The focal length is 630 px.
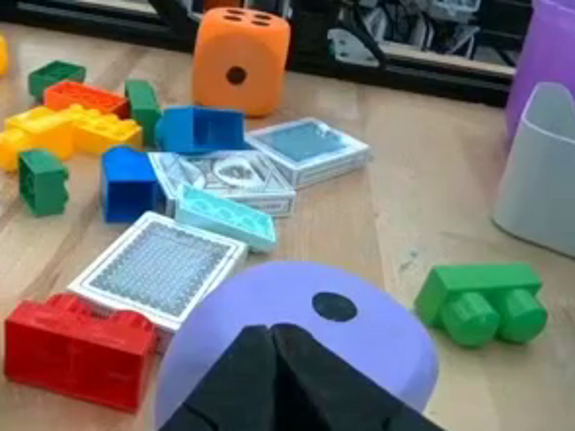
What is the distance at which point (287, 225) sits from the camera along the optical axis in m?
0.433

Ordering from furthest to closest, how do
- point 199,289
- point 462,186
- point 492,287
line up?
point 462,186
point 492,287
point 199,289

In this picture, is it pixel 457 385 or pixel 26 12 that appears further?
pixel 26 12

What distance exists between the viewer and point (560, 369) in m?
0.357

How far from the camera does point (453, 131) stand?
648 millimetres

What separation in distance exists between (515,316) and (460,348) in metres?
0.033

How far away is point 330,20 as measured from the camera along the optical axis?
70.7 centimetres

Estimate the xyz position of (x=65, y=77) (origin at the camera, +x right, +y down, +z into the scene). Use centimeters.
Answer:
(-19.4, -12.1, 53.3)

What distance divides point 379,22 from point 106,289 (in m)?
2.178

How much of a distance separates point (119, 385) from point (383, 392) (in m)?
0.209

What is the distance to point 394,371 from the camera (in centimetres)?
21.1

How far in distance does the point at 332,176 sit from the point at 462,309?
0.187 m

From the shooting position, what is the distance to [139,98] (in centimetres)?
50.0

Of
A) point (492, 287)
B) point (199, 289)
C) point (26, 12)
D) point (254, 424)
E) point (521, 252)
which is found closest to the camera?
point (254, 424)

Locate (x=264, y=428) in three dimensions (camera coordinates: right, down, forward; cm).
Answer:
(-0.3, 2.3, 6.8)

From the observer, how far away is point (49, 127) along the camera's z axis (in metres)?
0.428

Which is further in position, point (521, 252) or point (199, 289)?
point (521, 252)

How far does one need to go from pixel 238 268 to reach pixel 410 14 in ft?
6.941

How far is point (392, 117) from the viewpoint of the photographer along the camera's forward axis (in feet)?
2.140

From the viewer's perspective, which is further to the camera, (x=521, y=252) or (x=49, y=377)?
(x=521, y=252)

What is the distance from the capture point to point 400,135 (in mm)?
614

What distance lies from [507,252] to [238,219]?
0.194 metres

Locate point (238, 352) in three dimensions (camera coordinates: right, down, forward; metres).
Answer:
(-0.007, 0.020, 0.091)
